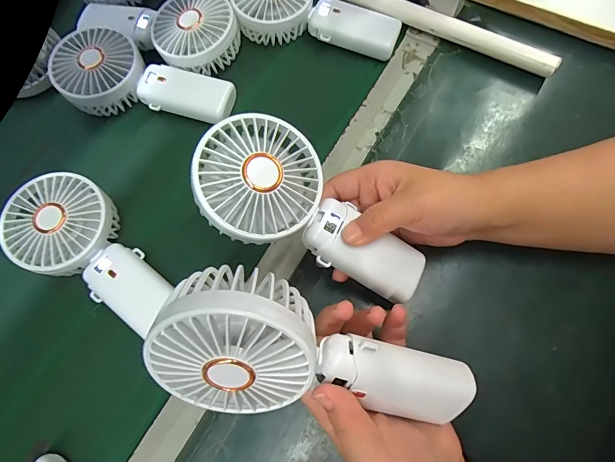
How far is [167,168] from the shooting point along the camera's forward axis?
39.0 centimetres

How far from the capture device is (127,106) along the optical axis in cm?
40.4

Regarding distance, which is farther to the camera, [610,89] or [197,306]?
[610,89]

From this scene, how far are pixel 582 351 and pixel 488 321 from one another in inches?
2.86

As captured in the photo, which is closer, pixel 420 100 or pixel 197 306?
pixel 197 306

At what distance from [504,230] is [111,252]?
0.318 m

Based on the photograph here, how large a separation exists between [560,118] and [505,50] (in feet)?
0.280

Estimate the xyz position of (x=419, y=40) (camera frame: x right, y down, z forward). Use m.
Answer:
(0.120, -0.205, 0.407)

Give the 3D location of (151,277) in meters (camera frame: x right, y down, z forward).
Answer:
(-0.132, 0.040, 0.322)

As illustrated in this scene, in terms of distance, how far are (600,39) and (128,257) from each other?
0.496 m

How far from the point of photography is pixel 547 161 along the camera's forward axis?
0.933 feet

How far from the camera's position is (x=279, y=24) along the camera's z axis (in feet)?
1.289

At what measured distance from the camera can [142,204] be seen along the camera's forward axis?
0.376m

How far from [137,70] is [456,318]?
38.0 cm

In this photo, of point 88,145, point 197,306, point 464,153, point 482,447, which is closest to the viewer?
point 197,306

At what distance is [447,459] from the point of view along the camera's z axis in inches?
8.96

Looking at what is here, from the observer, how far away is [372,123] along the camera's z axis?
37.9 centimetres

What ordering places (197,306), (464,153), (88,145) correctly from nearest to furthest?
(197,306), (464,153), (88,145)

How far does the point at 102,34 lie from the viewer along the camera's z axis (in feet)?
1.273

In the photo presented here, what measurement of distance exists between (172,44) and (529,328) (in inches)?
16.51

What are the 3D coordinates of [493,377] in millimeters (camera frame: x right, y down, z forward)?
(145, 114, 297)

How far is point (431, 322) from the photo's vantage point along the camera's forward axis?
1.009ft

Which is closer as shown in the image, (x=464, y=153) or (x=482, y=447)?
(x=482, y=447)
